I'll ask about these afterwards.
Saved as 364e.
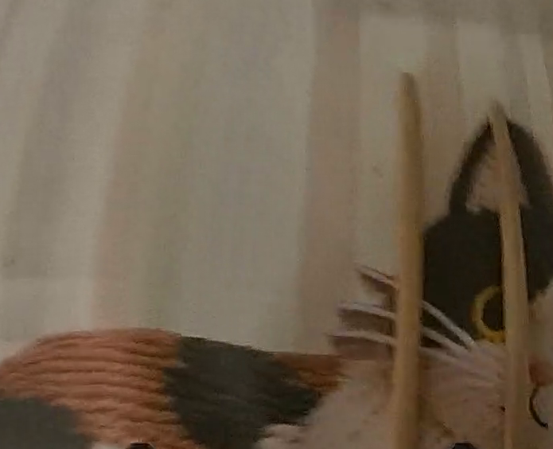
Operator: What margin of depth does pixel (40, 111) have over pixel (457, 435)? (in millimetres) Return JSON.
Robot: {"result_mm": 40}
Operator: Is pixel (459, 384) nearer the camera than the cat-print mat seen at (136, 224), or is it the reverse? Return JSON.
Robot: {"result": "pixel (459, 384)"}
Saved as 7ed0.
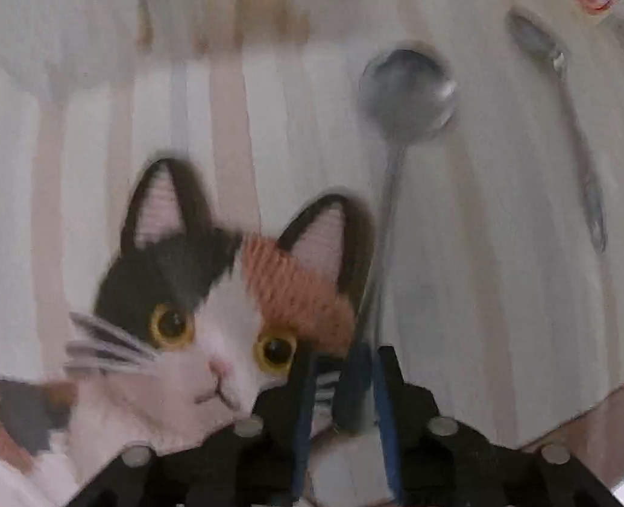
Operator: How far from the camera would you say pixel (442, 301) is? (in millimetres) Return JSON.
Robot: {"result_mm": 154}
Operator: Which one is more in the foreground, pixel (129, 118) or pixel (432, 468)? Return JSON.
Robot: {"result": "pixel (432, 468)"}
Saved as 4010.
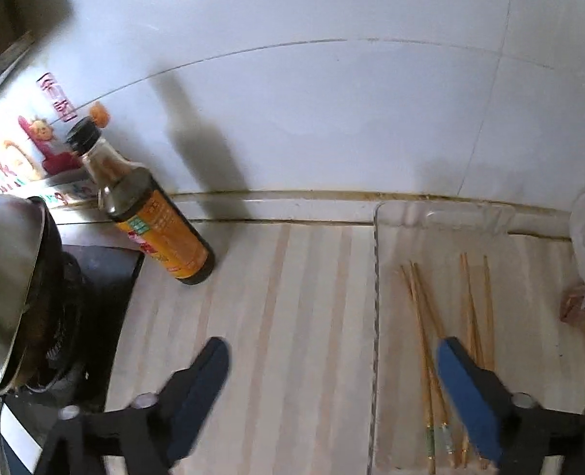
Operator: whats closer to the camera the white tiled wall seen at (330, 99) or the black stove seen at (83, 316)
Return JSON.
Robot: {"result": "white tiled wall"}
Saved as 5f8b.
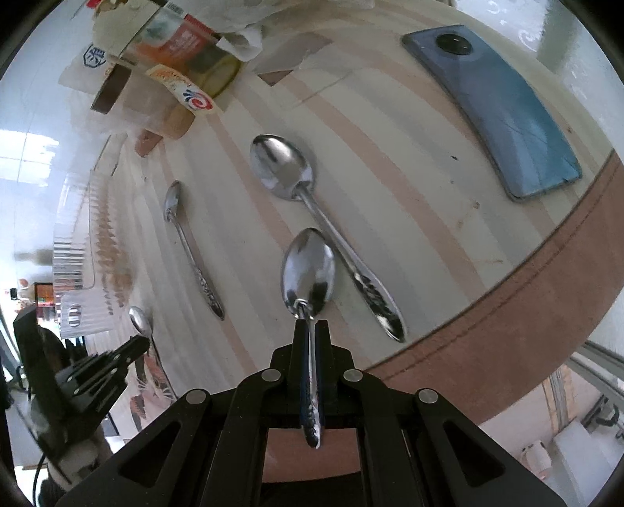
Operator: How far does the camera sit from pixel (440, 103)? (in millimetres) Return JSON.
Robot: {"result_mm": 121}
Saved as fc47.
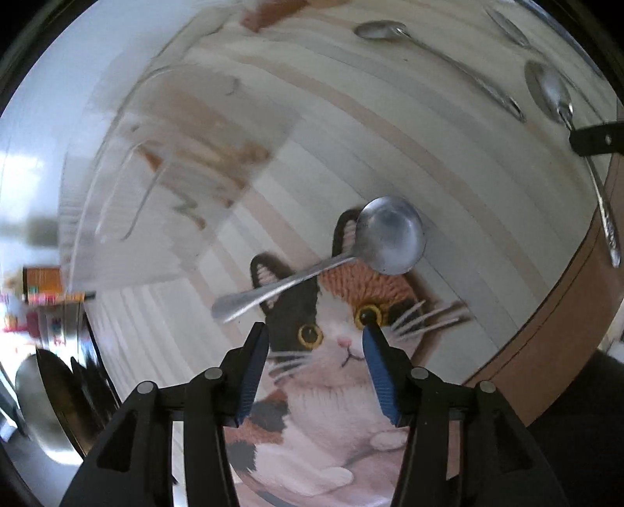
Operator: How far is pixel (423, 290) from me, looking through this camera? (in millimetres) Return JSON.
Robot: {"result_mm": 130}
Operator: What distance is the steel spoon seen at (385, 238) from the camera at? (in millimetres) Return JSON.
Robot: {"result_mm": 135}
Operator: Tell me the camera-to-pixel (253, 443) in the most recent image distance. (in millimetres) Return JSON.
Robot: {"result_mm": 174}
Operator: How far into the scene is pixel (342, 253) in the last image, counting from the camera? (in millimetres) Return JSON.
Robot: {"result_mm": 145}
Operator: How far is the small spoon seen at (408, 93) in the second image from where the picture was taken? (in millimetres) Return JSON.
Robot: {"result_mm": 168}
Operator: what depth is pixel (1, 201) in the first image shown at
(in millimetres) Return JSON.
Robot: {"result_mm": 152}
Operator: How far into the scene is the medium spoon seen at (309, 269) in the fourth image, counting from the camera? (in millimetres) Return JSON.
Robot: {"result_mm": 140}
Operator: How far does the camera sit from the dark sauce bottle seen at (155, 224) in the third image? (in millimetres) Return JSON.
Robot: {"result_mm": 271}
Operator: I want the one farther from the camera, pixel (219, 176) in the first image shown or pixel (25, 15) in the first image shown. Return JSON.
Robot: {"result": "pixel (25, 15) in the first image shown"}
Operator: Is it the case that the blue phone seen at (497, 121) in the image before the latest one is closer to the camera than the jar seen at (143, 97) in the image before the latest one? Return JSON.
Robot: {"result": true}
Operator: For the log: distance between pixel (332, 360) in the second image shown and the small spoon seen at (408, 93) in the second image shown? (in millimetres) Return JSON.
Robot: {"result_mm": 131}
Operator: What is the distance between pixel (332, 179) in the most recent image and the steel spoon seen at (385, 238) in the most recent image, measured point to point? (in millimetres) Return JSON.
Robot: {"result_mm": 52}
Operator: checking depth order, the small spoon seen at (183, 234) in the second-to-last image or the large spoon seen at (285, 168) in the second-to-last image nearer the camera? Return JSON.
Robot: {"result": "large spoon"}
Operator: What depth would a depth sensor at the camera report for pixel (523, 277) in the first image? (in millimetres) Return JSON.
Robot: {"result_mm": 128}
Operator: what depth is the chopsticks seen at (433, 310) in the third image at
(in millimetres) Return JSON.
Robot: {"result_mm": 284}
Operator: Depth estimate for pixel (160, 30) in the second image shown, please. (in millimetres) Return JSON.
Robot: {"result_mm": 153}
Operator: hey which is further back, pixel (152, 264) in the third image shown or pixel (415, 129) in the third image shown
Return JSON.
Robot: {"result": "pixel (152, 264) in the third image shown"}
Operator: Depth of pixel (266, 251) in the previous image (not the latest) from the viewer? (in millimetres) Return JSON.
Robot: {"result_mm": 166}
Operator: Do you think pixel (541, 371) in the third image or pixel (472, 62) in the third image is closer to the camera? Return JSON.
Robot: {"result": "pixel (472, 62) in the third image"}
